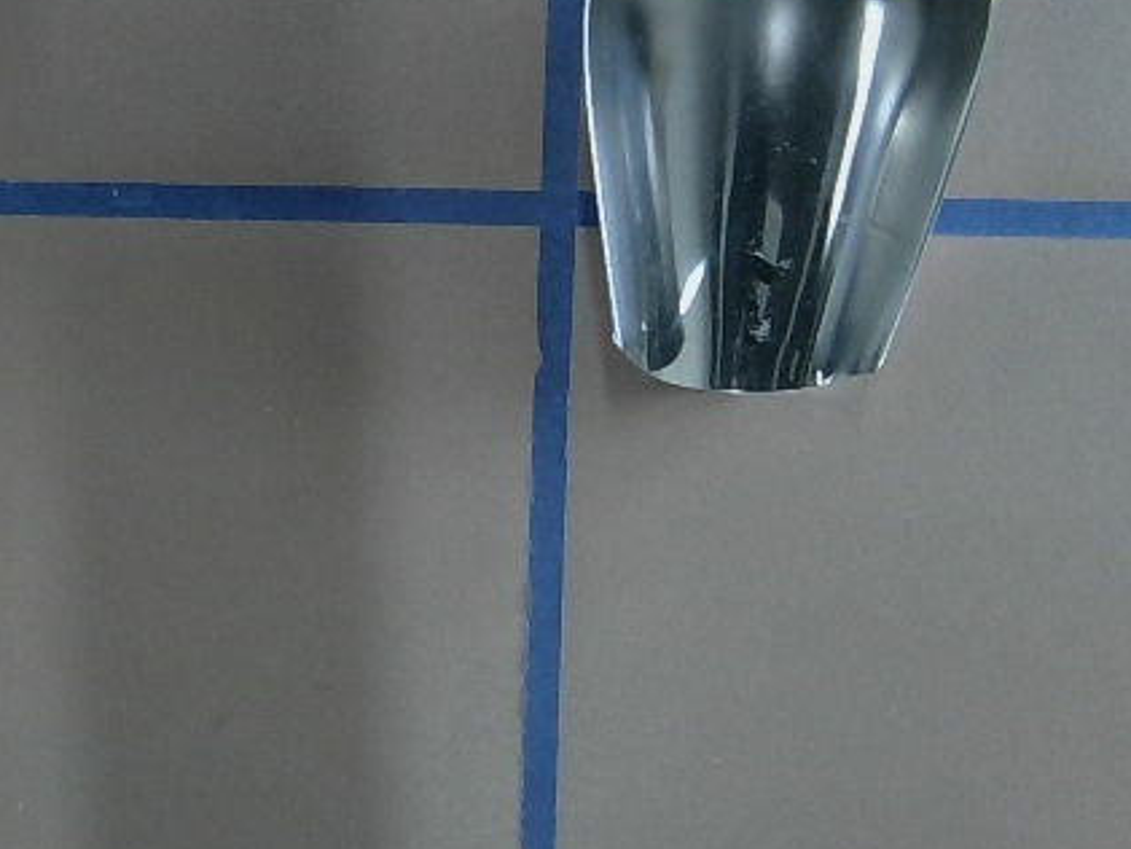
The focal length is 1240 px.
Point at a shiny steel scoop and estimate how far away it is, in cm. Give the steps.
Position in the image: (783, 143)
Opposite edges: (584, 25), (989, 25)
Apparent span = 989 - 584 = 405 px
Actual span ≈ 9.6 cm
Distance = focal length * actual span / apparent span = 1240 * 9.6 / 405 = 29.4 cm
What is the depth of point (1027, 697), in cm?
34.3
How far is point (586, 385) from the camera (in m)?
0.349
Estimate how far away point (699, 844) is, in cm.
35.2
